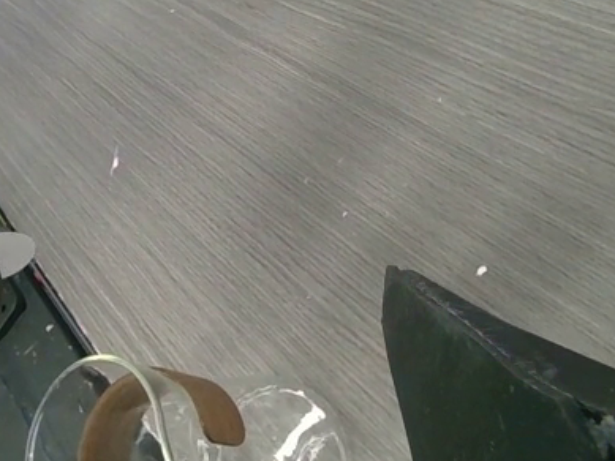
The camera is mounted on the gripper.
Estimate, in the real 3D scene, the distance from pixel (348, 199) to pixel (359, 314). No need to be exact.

6 cm or so.

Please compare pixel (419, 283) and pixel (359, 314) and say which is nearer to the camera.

The nearer one is pixel (419, 283).

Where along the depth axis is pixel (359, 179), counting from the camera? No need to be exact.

Looks like 38 cm.

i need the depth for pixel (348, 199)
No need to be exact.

Around 38 cm.

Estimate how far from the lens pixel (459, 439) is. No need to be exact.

11 cm or so.

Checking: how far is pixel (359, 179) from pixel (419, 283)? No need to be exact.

Just about 25 cm.

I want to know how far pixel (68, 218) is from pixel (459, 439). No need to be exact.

44 cm or so.

